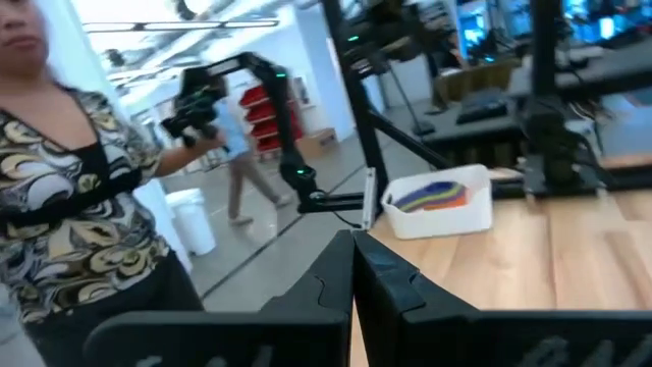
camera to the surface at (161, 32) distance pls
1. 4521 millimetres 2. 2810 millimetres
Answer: 1
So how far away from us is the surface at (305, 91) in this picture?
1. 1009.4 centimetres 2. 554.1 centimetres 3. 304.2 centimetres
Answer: 2
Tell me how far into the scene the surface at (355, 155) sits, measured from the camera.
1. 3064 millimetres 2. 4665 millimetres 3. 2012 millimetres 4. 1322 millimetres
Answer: 2
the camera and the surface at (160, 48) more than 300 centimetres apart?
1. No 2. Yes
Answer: 2
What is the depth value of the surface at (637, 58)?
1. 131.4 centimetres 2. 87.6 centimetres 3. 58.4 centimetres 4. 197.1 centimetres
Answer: 2
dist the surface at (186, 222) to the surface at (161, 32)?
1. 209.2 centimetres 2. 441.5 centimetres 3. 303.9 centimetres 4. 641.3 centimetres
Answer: 3
